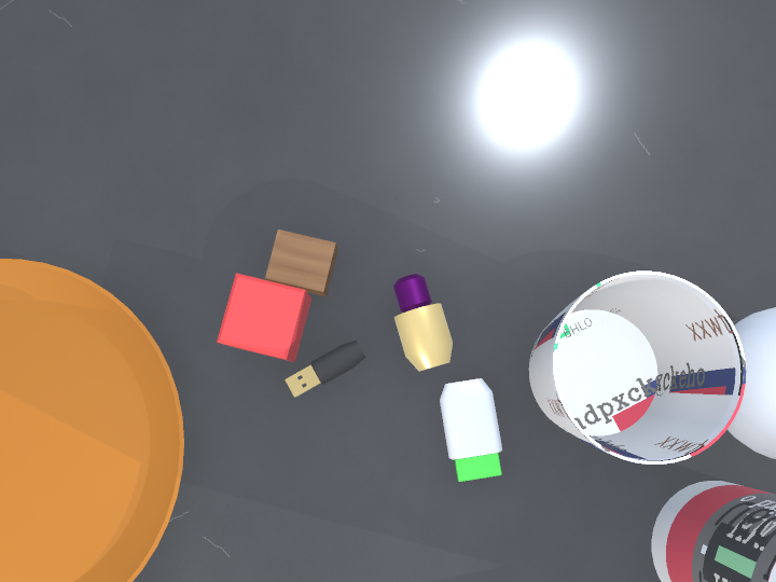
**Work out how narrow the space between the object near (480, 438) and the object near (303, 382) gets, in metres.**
0.034 meters

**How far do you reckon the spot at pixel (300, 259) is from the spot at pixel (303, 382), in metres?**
0.049 meters

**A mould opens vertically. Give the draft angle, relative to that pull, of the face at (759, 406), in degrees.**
38°

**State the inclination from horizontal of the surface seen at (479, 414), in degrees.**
0°

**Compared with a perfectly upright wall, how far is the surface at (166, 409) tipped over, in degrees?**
60°

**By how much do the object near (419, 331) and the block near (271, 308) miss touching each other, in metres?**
0.033 meters

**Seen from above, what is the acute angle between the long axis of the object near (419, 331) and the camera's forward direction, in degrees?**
16°

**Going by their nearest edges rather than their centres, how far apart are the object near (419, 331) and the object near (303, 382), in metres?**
0.015 meters

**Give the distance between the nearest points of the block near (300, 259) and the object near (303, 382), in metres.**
0.021 meters

